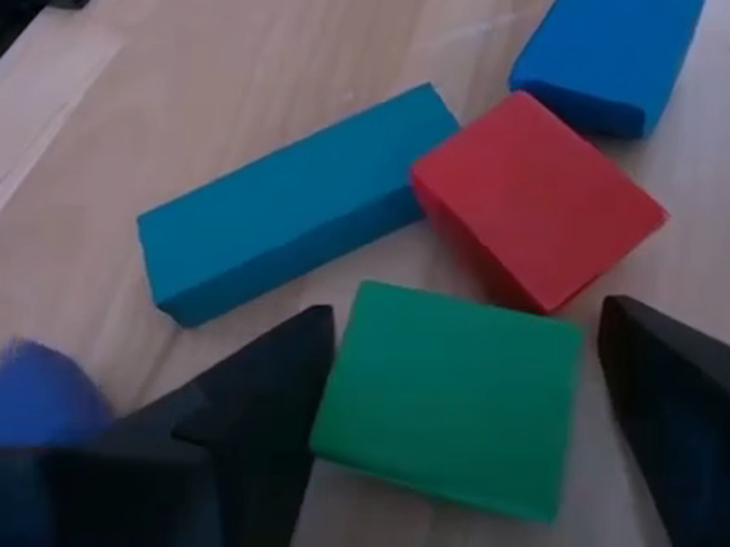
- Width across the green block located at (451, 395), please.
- 3.4 cm
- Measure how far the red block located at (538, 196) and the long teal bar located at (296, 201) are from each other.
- 4.5 cm
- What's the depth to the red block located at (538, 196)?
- 9.3 cm
